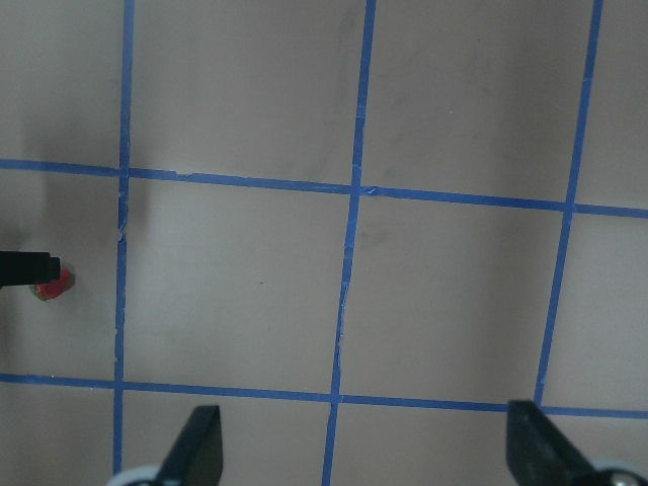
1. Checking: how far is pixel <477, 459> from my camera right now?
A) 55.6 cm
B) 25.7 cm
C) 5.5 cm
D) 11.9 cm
A
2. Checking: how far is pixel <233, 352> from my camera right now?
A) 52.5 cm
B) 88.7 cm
A
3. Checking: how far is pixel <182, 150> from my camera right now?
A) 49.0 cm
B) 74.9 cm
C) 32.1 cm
A
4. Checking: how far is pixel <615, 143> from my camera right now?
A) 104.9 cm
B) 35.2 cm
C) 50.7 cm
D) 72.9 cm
C
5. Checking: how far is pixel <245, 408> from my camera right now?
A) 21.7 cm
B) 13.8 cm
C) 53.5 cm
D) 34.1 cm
C
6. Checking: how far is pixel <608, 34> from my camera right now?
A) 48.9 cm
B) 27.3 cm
A
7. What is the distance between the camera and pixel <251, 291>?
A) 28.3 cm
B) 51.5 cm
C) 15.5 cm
B
